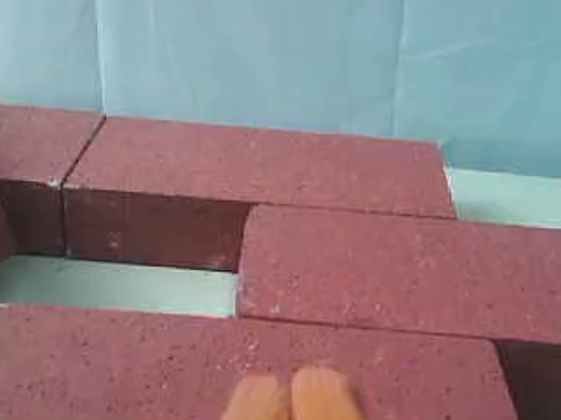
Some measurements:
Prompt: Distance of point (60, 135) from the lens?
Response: About 57.6cm.

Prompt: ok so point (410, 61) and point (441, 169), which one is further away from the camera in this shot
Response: Point (410, 61).

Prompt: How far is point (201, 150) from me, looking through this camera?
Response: About 56.9cm.

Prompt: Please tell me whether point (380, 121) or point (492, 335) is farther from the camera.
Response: Point (380, 121).

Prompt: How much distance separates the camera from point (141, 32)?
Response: About 70.0cm.

